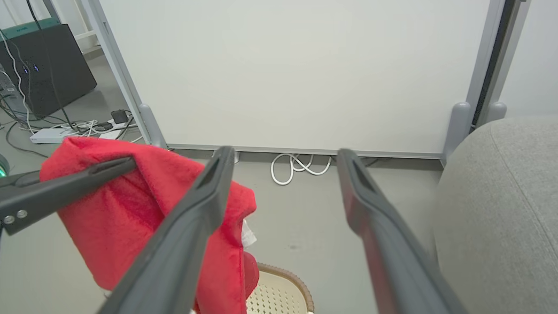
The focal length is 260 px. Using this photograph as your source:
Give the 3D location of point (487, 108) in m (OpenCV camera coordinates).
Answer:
(0.505, -0.117, 0.598)

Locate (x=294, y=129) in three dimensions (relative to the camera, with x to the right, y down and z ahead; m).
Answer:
(0.045, -0.082, 0.775)

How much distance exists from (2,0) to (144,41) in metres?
1.811

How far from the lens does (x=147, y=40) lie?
71.5 cm

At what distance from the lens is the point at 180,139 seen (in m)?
0.921

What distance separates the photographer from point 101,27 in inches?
28.34

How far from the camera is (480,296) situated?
276 mm

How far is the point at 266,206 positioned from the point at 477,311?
1.758 ft

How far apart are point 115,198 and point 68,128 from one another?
1467mm

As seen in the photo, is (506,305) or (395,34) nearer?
(506,305)

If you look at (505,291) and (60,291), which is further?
(60,291)

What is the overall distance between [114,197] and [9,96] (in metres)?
1.869

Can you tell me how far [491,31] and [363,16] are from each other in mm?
267

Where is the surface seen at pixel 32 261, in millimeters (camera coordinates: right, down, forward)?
(-660, 281, 702)

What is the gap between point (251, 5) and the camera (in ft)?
1.935

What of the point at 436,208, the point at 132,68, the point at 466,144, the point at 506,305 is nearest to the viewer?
the point at 506,305

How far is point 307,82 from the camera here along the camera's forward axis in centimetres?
67.3

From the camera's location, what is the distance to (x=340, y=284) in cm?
54.8

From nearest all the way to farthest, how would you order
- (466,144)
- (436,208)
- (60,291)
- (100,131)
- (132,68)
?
(466,144) < (436,208) < (60,291) < (132,68) < (100,131)

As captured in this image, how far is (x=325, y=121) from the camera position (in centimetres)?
73.0

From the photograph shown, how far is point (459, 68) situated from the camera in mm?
560

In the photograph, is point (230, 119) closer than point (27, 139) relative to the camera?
Yes

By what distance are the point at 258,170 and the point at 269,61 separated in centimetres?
36.3
